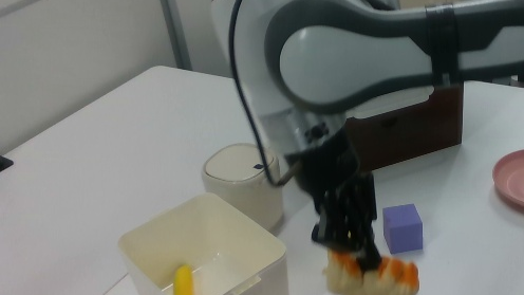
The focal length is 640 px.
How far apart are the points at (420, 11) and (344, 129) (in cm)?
21.1
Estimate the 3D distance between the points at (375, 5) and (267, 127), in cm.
17.9
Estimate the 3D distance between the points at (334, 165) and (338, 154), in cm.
1.2
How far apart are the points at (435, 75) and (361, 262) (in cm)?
30.2
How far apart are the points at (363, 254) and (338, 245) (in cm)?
4.9
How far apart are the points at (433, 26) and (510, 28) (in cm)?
5.9
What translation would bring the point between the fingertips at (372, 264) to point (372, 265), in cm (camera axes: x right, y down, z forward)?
-0.1, -0.1, -1.4
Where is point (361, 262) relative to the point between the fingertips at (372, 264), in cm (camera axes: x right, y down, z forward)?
-1.3, -0.5, -1.5
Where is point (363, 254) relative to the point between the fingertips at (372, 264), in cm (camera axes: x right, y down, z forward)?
-1.1, -1.7, -2.5
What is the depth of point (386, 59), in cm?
51.4
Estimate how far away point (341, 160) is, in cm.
67.9
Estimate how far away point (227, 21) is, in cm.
61.4
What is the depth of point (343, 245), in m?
0.699
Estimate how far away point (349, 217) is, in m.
0.713
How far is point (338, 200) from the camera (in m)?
0.702
